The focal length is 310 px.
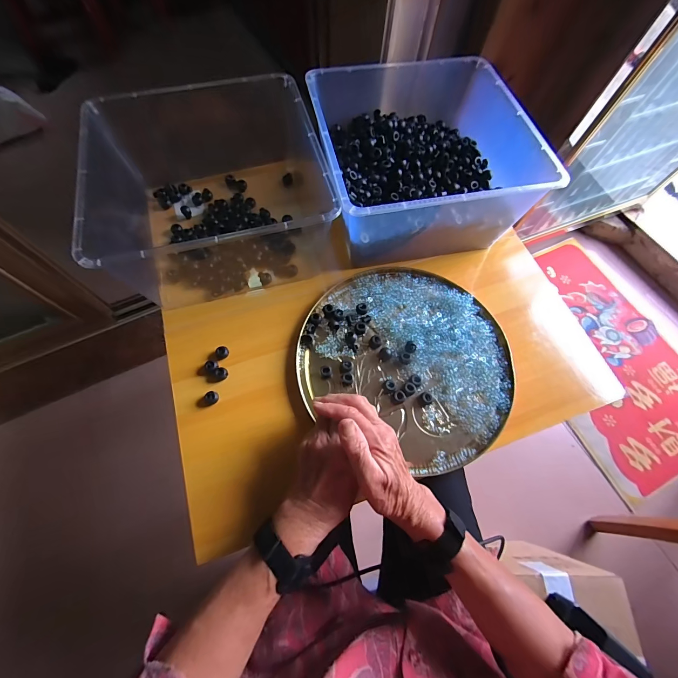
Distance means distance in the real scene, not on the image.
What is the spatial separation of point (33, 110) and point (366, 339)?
182.5 centimetres

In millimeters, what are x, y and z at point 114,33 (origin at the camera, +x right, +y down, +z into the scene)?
(-1048, -1423, 1459)

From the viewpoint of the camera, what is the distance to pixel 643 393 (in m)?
0.964

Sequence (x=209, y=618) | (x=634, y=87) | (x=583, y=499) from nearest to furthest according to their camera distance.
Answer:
(x=209, y=618)
(x=634, y=87)
(x=583, y=499)

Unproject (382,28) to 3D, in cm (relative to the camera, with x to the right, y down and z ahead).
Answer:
(6.8, -48.6, 49.1)

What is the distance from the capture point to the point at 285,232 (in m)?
0.520

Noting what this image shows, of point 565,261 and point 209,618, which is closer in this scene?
point 209,618

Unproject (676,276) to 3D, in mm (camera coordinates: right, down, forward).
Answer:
(1159, -216, 1076)

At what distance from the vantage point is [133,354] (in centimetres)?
104.5

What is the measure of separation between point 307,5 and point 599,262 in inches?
49.89

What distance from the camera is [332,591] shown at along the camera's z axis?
406 mm

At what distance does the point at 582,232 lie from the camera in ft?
4.014

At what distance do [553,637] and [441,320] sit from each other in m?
0.345

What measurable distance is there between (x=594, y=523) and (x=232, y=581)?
3.096 ft

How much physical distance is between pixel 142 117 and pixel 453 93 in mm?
630

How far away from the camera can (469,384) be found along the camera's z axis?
1.411ft

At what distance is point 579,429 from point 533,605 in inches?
31.71

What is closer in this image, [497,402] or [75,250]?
[75,250]

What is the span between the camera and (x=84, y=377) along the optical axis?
3.227 ft

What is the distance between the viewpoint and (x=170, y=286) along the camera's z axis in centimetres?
47.5

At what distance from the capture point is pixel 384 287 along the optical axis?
483 millimetres

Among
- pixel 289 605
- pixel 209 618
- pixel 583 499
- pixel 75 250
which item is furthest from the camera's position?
pixel 583 499

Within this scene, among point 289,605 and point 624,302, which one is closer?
point 289,605
